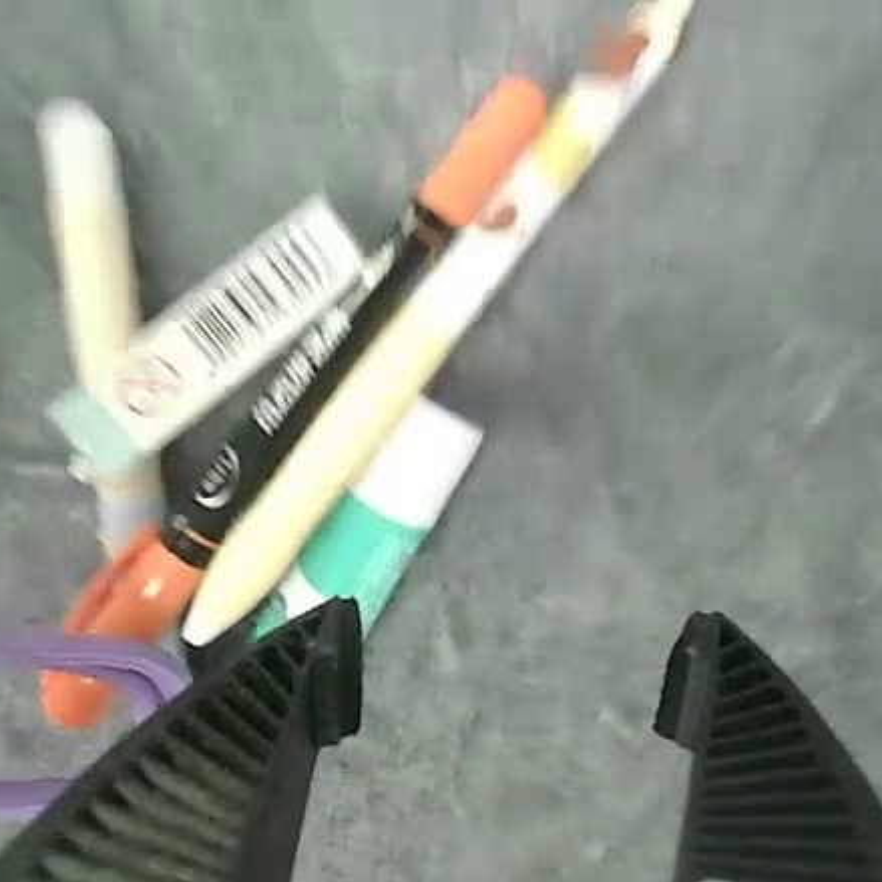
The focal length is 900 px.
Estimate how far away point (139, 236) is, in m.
0.17
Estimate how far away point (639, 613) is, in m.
0.18
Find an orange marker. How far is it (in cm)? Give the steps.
Pixel: (133, 601)
Opposite edges: (106, 634), (546, 98)
Apparent size = sqrt((546 - 106)^2 + (634 - 98)^2) = 693 px
Actual size: about 12.6 cm
Depth = focal length * actual size / apparent size = 900 * 12.6 / 693 = 16.4 cm
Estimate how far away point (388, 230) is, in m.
0.17
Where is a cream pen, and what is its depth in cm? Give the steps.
Pixel: (414, 342)
Opposite edges: (409, 299), (459, 336)
Apparent size = sqrt((459 - 409)^2 + (336 - 299)^2) = 62 px
Actual size: about 1.1 cm
Depth = focal length * actual size / apparent size = 900 * 1.1 / 62 = 16.0 cm
